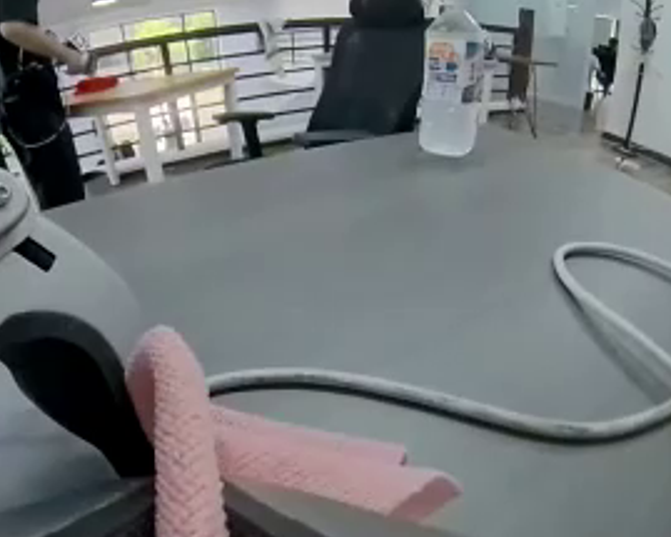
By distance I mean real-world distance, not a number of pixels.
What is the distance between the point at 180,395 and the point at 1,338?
51mm

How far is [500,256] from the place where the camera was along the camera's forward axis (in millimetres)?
302

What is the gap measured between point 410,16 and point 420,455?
1.37 m

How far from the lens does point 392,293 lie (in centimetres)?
25.2

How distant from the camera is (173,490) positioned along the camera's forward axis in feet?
0.24

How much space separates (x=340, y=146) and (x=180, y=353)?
479 mm

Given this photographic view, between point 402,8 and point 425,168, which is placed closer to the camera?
point 425,168

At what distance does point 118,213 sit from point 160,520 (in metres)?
0.35

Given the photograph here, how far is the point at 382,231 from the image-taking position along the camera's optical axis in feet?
1.06

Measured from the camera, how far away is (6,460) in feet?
0.37

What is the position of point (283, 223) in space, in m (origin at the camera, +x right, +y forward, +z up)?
(-0.044, 0.328, 0.039)

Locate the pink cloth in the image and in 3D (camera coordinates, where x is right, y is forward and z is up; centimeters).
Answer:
[190, 505], at (-2.9, 7.2, -5.5)

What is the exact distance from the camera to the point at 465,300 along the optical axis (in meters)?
0.25

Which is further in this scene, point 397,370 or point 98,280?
point 397,370

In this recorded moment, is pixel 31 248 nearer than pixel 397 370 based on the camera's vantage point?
Yes

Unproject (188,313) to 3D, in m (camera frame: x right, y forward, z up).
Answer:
(-0.089, 0.218, -0.028)

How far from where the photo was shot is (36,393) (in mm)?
104

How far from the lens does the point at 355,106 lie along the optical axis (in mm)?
1286
